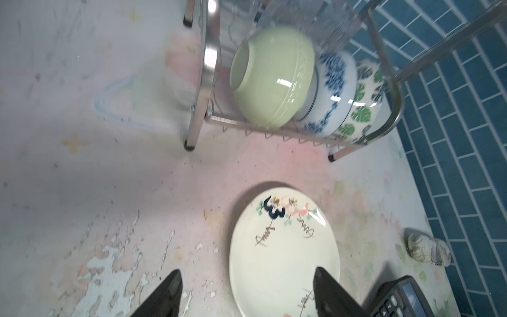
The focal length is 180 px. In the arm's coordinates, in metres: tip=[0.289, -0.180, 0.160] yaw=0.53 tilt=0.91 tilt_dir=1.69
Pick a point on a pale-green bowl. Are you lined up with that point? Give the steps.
Pale-green bowl: at (271, 79)
Going straight down, the gripper lands at: (187, 256)
Gap right in the picture ≈ 0.044 m
Gap up in the picture ≈ 0.168 m
Picture right, in the arm's axes = (cos(yaw), sin(yaw)) = (cos(0.53), sin(0.53)) = (0.863, 0.506)
Picture up, in the arm's axes = (-sin(yaw), cos(yaw)) = (-0.506, 0.863)
Move = gap right × picture right + gap up × picture up = 0.044 × (0.863, 0.506) + 0.168 × (-0.506, 0.863) = (-0.047, 0.167) m
Goal = tip + move = (0.289, -0.180) + (-0.047, 0.167) = (0.242, -0.013) m
Length of the move = √((-0.047)² + 0.167²) = 0.173 m
Lined up (within 0.02 m)? 0.173 ≥ 0.02, so no
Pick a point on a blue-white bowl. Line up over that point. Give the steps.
Blue-white bowl: at (332, 90)
Going straight down, the gripper lands at: (187, 256)
Gap right in the picture ≈ 0.135 m
Gap up in the picture ≈ 0.187 m
Picture right, in the arm's axes = (cos(yaw), sin(yaw)) = (cos(0.53), sin(0.53)) = (0.863, 0.506)
Picture up, in the arm's axes = (-sin(yaw), cos(yaw)) = (-0.506, 0.863)
Move = gap right × picture right + gap up × picture up = 0.135 × (0.863, 0.506) + 0.187 × (-0.506, 0.863) = (0.022, 0.230) m
Goal = tip + move = (0.289, -0.180) + (0.022, 0.230) = (0.311, 0.050) m
Length of the move = √(0.022² + 0.230²) = 0.231 m
Lined up before the move (within 0.02 m)? 0.231 ≥ 0.02, so no
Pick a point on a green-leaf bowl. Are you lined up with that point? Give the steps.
Green-leaf bowl: at (362, 110)
Going straight down, the gripper lands at: (187, 256)
Gap right in the picture ≈ 0.204 m
Gap up in the picture ≈ 0.184 m
Picture right, in the arm's axes = (cos(yaw), sin(yaw)) = (cos(0.53), sin(0.53)) = (0.863, 0.506)
Picture up, in the arm's axes = (-sin(yaw), cos(yaw)) = (-0.506, 0.863)
Move = gap right × picture right + gap up × picture up = 0.204 × (0.863, 0.506) + 0.184 × (-0.506, 0.863) = (0.083, 0.262) m
Goal = tip + move = (0.289, -0.180) + (0.083, 0.262) = (0.372, 0.082) m
Length of the move = √(0.083² + 0.262²) = 0.275 m
Lined up (within 0.02 m)? 0.275 ≥ 0.02, so no
